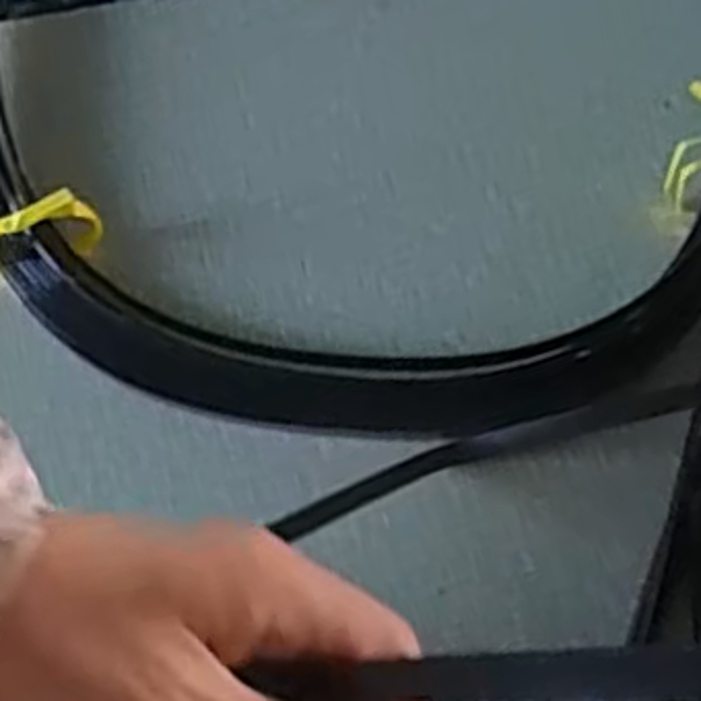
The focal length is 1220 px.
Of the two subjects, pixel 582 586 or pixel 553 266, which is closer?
pixel 582 586

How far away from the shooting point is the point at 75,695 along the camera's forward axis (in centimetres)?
26.4

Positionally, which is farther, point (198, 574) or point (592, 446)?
point (592, 446)

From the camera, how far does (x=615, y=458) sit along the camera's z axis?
61.1cm

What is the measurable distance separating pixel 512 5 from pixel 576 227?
144 millimetres

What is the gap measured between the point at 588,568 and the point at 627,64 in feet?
0.95

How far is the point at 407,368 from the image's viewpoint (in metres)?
0.60

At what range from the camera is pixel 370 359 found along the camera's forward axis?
60.4 centimetres

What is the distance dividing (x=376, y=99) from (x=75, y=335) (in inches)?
8.46

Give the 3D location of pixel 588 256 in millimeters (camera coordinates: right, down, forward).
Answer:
(125, -49, 651)

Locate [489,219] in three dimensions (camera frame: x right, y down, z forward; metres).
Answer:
(0.074, -0.070, 0.659)

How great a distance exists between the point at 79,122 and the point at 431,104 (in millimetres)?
195

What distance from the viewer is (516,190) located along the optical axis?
66.8 centimetres

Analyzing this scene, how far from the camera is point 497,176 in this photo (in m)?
0.67

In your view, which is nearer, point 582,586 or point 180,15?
point 582,586

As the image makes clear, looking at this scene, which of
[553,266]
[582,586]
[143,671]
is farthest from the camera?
[553,266]

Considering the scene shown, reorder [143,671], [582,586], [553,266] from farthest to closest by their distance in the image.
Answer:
1. [553,266]
2. [582,586]
3. [143,671]

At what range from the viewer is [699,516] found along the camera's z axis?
0.60 meters

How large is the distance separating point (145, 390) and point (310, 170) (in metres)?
0.15

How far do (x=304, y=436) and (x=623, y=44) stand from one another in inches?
11.67

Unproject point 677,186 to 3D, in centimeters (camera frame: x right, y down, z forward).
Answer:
(17.3, -8.7, 65.9)

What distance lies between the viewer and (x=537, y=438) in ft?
1.96

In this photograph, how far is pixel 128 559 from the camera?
0.27 metres
